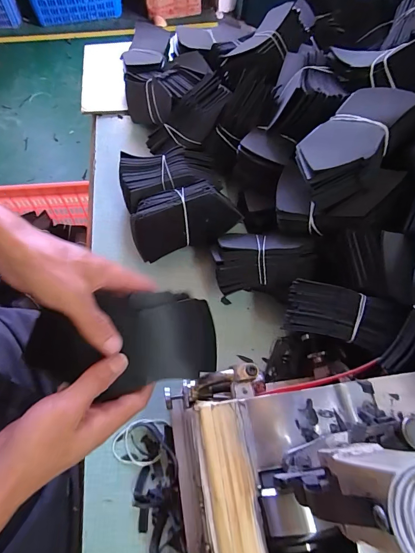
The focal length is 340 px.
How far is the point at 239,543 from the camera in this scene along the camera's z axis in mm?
270

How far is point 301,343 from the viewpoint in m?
0.474

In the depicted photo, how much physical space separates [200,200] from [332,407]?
27.6 centimetres

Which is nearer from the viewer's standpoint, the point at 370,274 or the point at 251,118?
the point at 370,274

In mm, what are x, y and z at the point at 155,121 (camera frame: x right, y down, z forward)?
(-91, -272, 574)

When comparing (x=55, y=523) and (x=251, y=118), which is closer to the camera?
(x=55, y=523)

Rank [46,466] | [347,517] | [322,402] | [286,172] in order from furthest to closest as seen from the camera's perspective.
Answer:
[286,172], [322,402], [46,466], [347,517]

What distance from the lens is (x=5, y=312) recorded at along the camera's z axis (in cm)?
43.3

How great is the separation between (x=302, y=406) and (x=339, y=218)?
22.3 centimetres

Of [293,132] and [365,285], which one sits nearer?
[365,285]

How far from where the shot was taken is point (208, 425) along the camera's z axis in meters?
0.302

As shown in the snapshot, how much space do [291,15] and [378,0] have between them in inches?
5.35

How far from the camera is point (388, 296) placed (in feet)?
1.204

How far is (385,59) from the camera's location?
0.405m

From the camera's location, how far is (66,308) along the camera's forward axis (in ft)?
0.878

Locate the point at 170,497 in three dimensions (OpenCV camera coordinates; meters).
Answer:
(-0.043, 0.243, 0.394)

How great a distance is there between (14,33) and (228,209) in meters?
2.446

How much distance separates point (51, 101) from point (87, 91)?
1433 mm

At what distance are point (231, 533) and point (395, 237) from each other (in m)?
0.308

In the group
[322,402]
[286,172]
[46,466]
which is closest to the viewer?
[46,466]

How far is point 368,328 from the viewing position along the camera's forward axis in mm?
374

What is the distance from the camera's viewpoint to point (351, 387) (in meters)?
0.323

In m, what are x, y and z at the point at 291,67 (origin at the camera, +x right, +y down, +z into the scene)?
(0.119, -0.298, 0.477)
